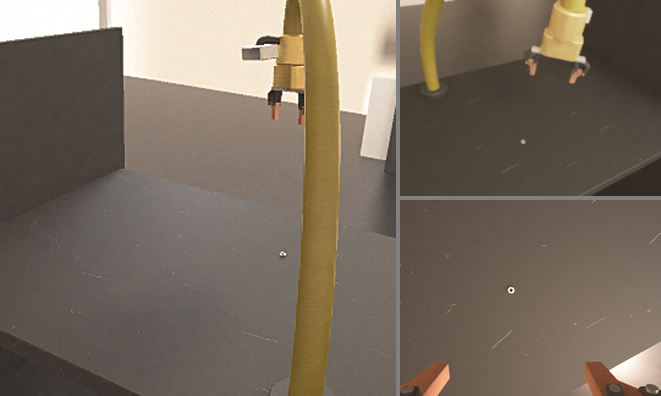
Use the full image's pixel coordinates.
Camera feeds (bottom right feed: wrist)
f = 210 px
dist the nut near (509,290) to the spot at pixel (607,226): 18.4 centimetres
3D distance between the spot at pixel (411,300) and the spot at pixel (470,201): 21.0 centimetres
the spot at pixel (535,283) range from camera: 34.8 centimetres
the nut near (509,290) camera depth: 35.3 centimetres
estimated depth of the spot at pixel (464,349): 38.4 centimetres
